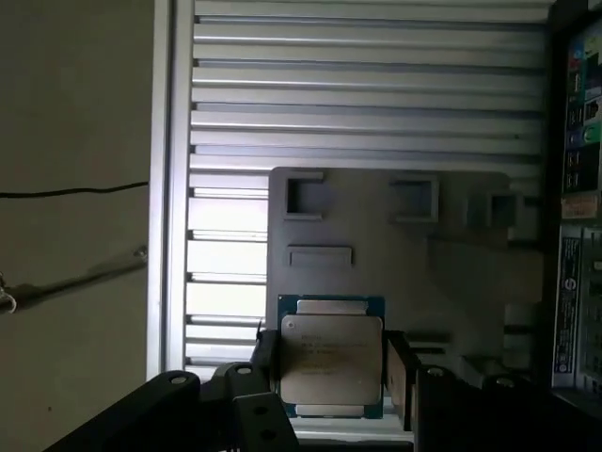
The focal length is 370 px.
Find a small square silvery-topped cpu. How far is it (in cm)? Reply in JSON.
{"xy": [331, 334], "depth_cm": 15.5}
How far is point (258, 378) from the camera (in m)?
0.112
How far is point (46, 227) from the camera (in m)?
1.195
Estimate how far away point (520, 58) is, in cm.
33.5
